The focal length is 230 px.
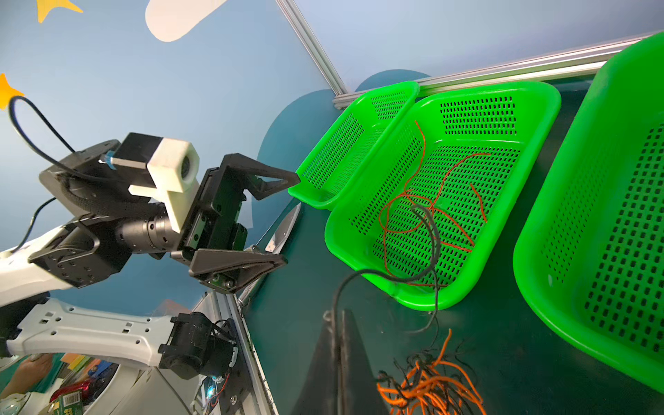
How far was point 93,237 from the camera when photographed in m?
0.239

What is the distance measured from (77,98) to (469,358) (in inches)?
35.29

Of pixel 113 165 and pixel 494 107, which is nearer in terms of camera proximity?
pixel 113 165

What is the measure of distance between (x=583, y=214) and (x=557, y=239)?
0.062m

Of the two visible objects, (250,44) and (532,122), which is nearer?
(532,122)

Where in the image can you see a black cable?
(436, 243)

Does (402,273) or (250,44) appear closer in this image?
(402,273)

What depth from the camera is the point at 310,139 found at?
88.2 centimetres

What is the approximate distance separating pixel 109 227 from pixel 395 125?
0.487 meters

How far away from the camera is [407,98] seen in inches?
23.77

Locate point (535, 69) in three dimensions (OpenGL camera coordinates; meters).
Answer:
(0.362, 0.209, -0.412)

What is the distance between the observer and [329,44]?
770 mm

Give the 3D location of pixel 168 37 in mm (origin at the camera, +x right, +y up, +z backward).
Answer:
(-428, 385, -608)

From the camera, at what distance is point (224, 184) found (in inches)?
9.75

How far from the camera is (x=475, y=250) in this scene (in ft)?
0.864

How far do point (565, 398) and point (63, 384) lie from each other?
118.1cm

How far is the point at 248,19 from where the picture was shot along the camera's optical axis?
700 millimetres

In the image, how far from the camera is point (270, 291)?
589mm
